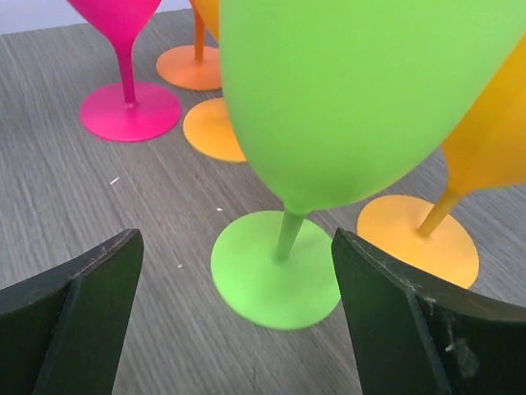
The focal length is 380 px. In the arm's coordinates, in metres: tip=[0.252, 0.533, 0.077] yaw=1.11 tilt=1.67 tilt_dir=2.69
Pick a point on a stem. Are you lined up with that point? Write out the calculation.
Stem: pixel (292, 222)
Going straight down, the gripper lands at: (235, 238)
Gap right in the picture ≈ 0.026 m
Gap up in the picture ≈ 0.020 m
Picture right, in the arm's axes = (cos(yaw), sin(yaw)) = (cos(1.11), sin(1.11)) = (0.445, 0.896)
Picture up, in the arm's axes = (-sin(yaw), cos(yaw)) = (-0.896, 0.445)
Move = gap right × picture right + gap up × picture up = 0.026 × (0.445, 0.896) + 0.020 × (-0.896, 0.445) = (-0.006, 0.032) m
Goal = tip + move = (0.252, 0.533) + (-0.006, 0.032) = (0.246, 0.565) m
Length of the move = √((-0.006)² + 0.032²) = 0.033 m
Lined up (within 0.02 m)? 0.033 ≥ 0.02, so no
